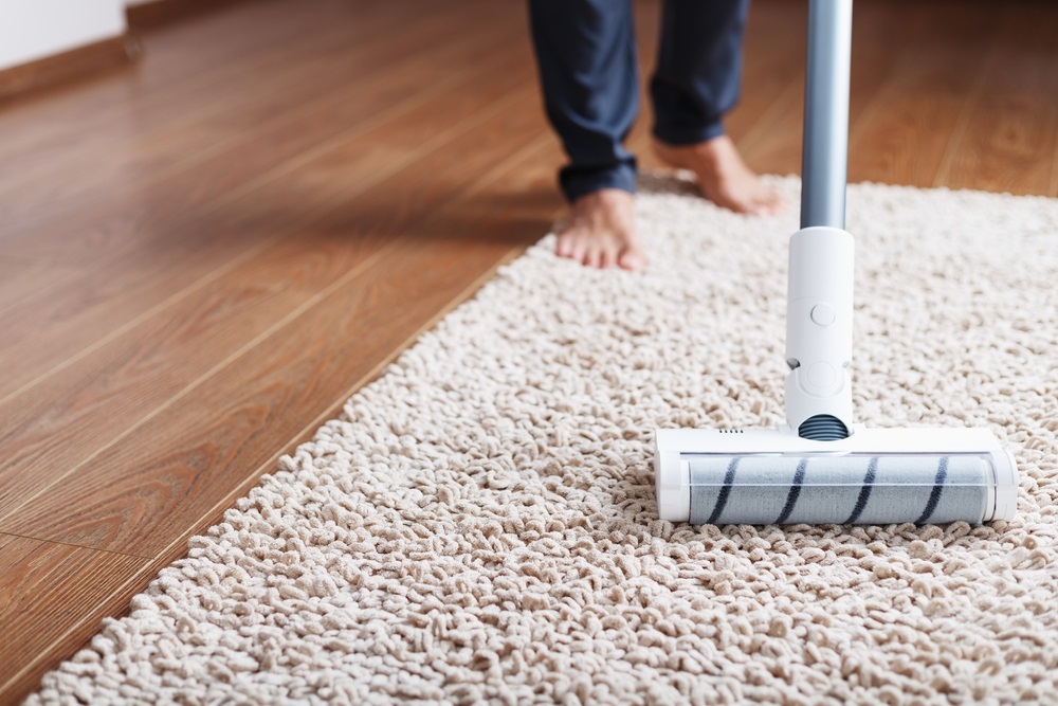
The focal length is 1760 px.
### distance camera the white vacuum nozzle
122 centimetres.

### 230 centimetres: is the surface at 49,593 farther than that from the camera?
No.

### Please report the distance between the lens and the surface at 213,227.
180 centimetres.

### What's the camera's distance to the surface at 941,489?
123 centimetres.

### Camera distance of the surface at 890,240?
168 centimetres.

### What's the 3D distance the surface at 49,593 to the white vacuum nozzle at 833,476?
55 centimetres.

